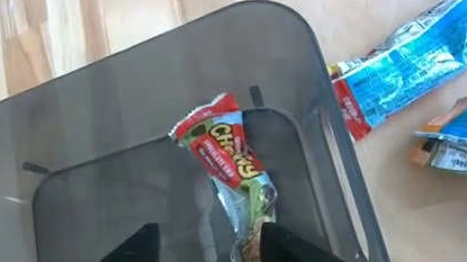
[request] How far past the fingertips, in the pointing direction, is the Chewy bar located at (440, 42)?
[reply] 0.08 metres.
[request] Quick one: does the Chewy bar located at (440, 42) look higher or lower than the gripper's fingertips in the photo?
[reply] Higher.
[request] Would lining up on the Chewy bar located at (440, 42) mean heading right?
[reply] Yes.
